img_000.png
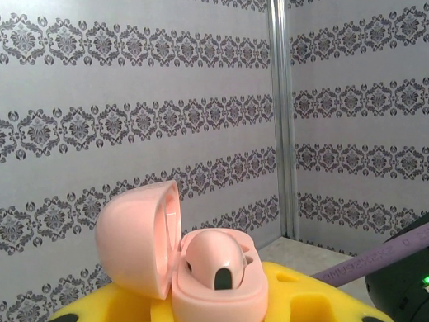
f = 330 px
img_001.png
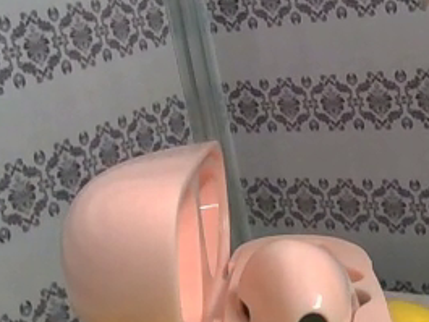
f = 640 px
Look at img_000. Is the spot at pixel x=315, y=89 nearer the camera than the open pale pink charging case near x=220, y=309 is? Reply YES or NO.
NO
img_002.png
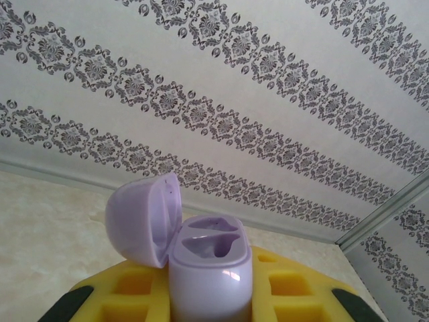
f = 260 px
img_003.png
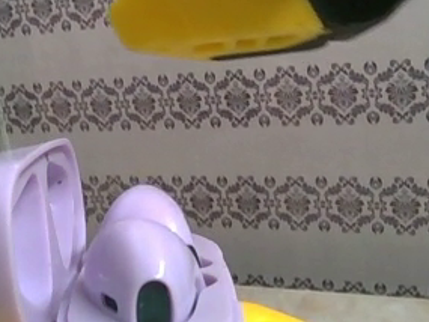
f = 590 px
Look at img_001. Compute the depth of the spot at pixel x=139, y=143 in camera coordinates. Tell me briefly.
It's 0.776 meters away.
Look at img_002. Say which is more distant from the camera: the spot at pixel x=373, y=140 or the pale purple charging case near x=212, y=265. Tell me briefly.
The spot at pixel x=373, y=140 is more distant.
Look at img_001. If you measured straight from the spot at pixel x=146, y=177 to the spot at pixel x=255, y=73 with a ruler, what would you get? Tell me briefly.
Straight line: 0.739 meters.
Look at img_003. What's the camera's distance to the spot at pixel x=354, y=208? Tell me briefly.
Around 0.707 meters.
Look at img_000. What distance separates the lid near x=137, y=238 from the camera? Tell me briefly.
I'd estimate 0.065 meters.
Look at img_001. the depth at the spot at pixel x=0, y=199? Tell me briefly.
I'd say 0.629 meters.
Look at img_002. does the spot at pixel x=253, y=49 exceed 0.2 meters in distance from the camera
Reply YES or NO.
YES
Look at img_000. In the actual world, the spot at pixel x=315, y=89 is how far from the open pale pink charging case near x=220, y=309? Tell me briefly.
Estimated: 0.791 meters.
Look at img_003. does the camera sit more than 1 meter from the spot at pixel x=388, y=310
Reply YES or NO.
NO
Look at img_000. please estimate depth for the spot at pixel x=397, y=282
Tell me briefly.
Looks like 0.149 meters.
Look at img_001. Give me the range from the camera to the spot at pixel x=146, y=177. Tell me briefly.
I'd estimate 0.072 meters.
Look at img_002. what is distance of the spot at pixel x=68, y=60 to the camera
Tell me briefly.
Looks like 0.372 meters.
